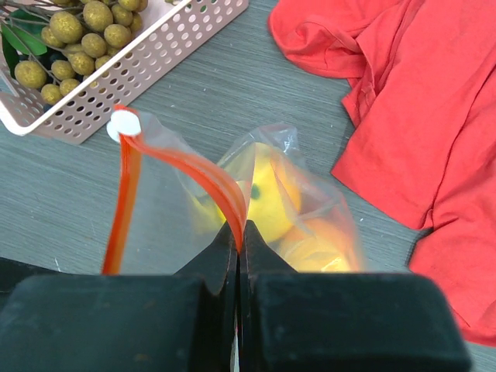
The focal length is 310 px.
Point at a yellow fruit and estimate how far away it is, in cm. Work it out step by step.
Pixel: (29, 74)
Opposite edges: (30, 60), (30, 87)
Span in pixels = 87 - 60 = 27 px
Real span: about 2.6 cm
Depth = focal length * real span / span in pixels = 310 * 2.6 / 27 = 29.9 cm
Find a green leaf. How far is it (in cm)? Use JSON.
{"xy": [39, 48], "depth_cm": 31.0}
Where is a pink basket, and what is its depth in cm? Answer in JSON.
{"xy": [176, 30], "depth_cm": 30.6}
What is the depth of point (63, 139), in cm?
33.5
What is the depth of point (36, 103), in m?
0.345
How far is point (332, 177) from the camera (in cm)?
33.2
